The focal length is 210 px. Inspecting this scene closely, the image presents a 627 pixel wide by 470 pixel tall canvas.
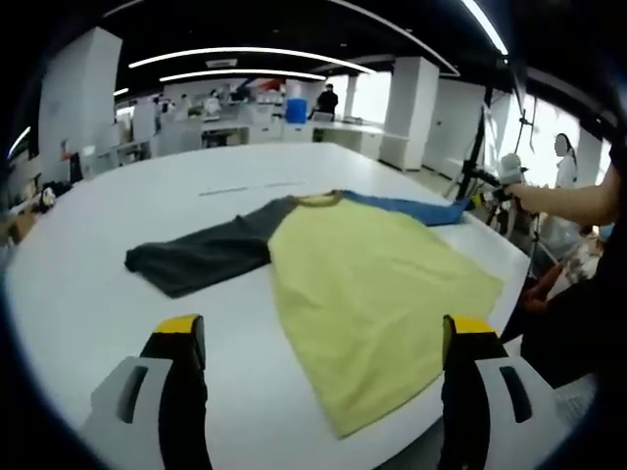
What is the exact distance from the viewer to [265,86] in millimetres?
5185

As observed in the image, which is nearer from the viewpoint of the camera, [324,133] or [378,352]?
[378,352]

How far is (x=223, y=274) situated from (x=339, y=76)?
7.446 metres

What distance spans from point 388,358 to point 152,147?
90.38 inches

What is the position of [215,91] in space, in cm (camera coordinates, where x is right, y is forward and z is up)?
(-312.8, 453.2, 407.5)

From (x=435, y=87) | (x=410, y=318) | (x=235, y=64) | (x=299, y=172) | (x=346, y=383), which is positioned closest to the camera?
(x=346, y=383)

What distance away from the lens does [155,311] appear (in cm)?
17.7

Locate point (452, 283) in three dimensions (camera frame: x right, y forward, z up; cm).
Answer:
(21.0, 27.9, -8.6)

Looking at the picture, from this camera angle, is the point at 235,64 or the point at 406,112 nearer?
the point at 406,112

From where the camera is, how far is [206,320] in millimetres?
190

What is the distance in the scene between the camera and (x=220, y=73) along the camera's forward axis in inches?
179.25

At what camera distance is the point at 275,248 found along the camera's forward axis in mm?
301

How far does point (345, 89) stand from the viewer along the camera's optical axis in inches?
216.83

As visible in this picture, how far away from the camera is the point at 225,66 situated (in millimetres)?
4258

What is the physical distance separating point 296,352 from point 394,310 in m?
0.129

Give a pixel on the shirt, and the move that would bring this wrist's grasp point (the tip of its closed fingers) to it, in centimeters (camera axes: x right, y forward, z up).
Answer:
[372, 294], offset (6.9, 13.0, -3.2)

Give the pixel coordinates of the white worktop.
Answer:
(88, 274)

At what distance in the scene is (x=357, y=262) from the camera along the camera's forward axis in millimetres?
304

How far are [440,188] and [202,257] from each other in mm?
3980
